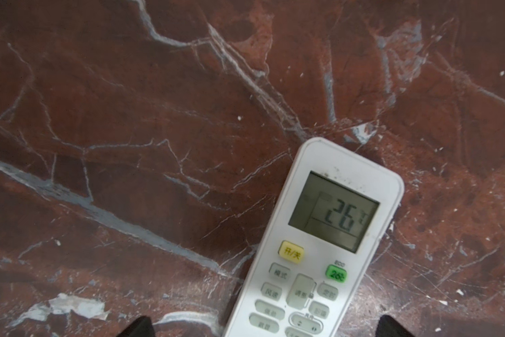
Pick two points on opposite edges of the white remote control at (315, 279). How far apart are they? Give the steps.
Physical size ~ 5.5 cm
Endpoints: (256, 253), (353, 296)
Size in the image = sqrt((353 - 256)**2 + (296 - 253)**2) = 106 px
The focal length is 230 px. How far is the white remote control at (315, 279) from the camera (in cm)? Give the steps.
Depth = focal length * physical size / size in the image = 230 * 5.5 / 106 = 11.9 cm
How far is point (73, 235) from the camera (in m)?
0.124
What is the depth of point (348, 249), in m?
0.114
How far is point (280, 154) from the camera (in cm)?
12.1
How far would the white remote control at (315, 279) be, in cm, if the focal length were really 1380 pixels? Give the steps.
Depth = focal length * physical size / size in the image = 1380 * 5.5 / 106 = 71.6 cm
